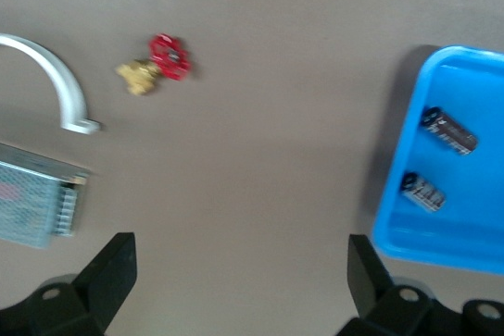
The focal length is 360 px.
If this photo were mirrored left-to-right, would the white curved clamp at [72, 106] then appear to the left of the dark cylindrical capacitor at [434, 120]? no
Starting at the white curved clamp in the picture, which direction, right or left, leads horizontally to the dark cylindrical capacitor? right
